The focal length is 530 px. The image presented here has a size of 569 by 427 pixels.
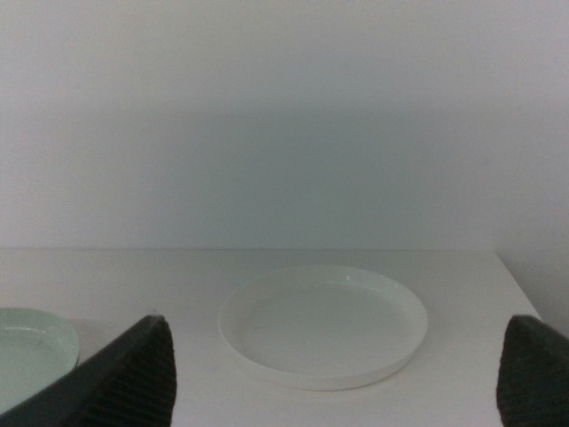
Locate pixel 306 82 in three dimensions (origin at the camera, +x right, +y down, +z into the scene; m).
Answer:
(0.024, -0.144, 0.591)

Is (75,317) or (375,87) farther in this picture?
(375,87)

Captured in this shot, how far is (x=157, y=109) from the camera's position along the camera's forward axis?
610mm

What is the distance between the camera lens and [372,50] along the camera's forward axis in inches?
22.65

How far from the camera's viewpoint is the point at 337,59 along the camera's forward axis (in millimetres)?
580

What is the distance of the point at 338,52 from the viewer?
0.58m

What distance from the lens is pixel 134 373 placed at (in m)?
0.10

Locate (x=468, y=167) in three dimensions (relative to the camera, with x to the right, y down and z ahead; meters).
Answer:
(0.213, -0.053, 0.613)

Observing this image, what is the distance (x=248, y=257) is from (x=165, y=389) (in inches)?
20.95

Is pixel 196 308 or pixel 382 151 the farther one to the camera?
pixel 382 151

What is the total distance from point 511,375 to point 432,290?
1.530 feet

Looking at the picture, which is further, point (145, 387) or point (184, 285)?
point (184, 285)

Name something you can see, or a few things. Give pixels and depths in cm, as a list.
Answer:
- white bowl (324, 325): 49.8 cm

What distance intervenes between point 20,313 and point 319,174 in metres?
0.34

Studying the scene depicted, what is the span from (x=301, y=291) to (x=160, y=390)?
0.46 m

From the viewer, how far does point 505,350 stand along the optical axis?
115 mm

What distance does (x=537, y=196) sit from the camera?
620mm

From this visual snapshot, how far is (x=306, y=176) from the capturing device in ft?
2.06
